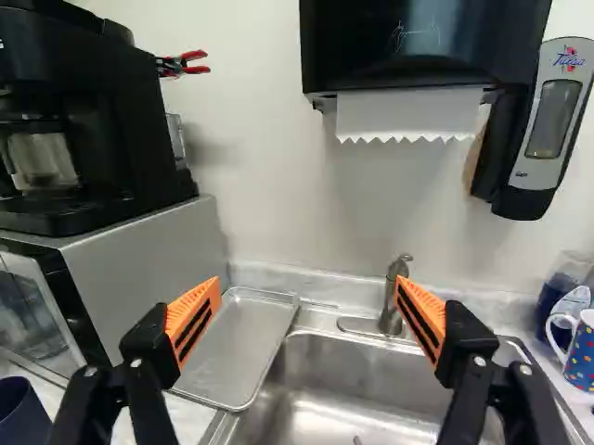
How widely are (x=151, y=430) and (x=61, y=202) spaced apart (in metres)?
0.502

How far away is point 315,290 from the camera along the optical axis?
0.665m

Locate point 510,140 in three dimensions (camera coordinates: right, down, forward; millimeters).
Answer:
(367, -165, 389)

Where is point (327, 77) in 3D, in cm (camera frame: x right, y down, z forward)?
(2.9, -21.3, 30.2)

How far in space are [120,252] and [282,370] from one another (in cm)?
42.4

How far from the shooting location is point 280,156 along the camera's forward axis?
579 millimetres

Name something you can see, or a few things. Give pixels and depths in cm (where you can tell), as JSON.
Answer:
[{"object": "microwave", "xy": [153, 264], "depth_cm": 42.8}, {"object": "tray", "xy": [244, 348], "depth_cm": 51.7}, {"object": "faucet", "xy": [389, 306], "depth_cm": 51.1}, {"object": "spotted mug", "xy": [579, 351]}]

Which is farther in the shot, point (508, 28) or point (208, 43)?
point (208, 43)

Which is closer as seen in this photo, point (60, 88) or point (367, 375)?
point (60, 88)

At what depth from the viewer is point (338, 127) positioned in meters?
0.347

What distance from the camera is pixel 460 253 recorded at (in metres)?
0.552

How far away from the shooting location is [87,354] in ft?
1.078

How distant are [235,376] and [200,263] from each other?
0.272 metres

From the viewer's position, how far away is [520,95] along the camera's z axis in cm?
36.5

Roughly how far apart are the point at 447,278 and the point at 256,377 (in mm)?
524

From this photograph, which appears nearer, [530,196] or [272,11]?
[530,196]

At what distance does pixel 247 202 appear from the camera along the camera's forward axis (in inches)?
25.66

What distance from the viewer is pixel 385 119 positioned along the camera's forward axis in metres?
0.326
